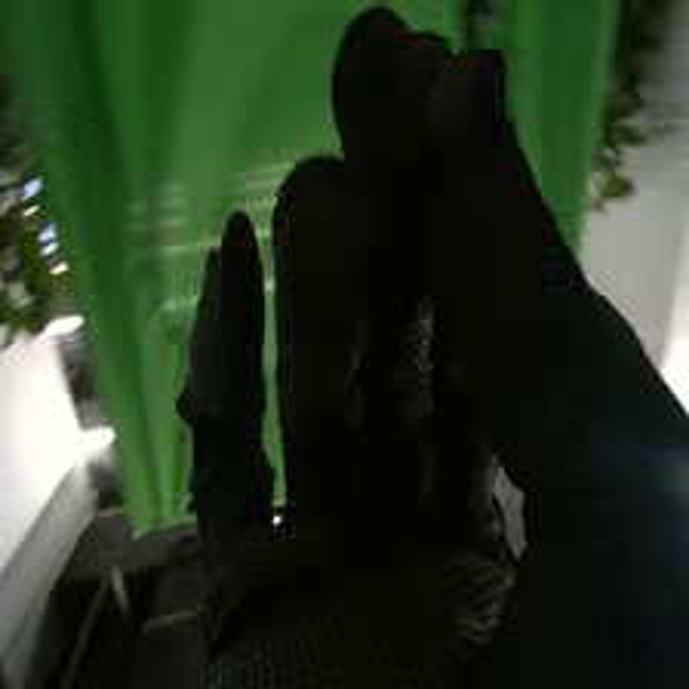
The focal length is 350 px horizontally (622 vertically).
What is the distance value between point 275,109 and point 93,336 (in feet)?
2.632

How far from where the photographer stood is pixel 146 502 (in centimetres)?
140.5

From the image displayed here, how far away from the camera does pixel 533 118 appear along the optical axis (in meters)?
1.200

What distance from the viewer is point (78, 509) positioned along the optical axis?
306.5cm

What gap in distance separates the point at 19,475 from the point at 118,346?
223.4cm

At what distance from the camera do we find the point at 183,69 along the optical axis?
3.674ft

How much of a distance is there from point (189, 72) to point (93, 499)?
3.087 meters

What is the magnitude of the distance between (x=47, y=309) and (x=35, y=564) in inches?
46.34

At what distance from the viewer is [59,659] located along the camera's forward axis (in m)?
2.748

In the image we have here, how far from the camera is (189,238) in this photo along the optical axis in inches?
48.83

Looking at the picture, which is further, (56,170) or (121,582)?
(121,582)

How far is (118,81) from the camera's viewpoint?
111.2cm

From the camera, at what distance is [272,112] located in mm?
1199

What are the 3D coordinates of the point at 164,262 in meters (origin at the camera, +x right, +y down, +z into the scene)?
(-0.659, -0.160, 1.243)

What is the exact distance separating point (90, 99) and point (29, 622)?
2697 mm

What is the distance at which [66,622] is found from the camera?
2.811 meters

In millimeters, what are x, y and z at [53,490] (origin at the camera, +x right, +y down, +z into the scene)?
(-2481, 706, 2905)

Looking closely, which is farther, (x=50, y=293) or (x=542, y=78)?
(x=50, y=293)

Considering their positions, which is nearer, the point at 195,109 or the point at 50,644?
the point at 195,109

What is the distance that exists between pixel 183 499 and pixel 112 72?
3.009 feet

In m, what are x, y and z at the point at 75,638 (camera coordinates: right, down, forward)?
(-2.220, 1.358, 2.806)
